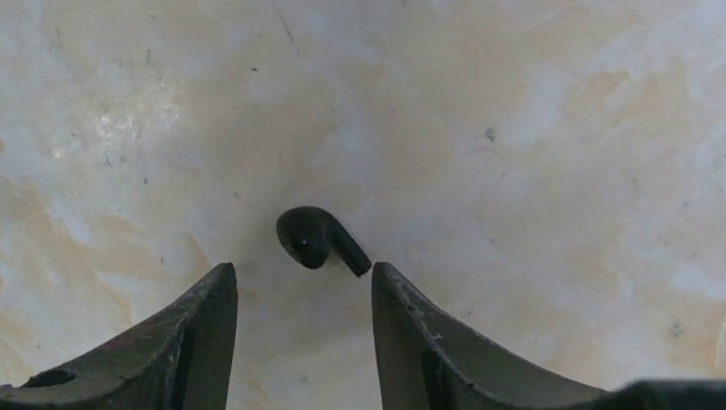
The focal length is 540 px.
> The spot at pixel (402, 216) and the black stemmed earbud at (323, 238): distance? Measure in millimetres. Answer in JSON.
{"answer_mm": 25}
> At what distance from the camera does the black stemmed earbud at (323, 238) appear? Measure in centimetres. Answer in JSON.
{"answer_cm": 15.5}
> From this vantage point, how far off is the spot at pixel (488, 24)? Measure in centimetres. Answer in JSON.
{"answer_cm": 15.7}
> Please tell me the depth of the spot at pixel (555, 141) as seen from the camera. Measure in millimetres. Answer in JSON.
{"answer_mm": 169}
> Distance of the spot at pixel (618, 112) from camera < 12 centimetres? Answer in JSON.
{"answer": false}
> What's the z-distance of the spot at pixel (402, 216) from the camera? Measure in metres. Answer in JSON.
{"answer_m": 0.163}
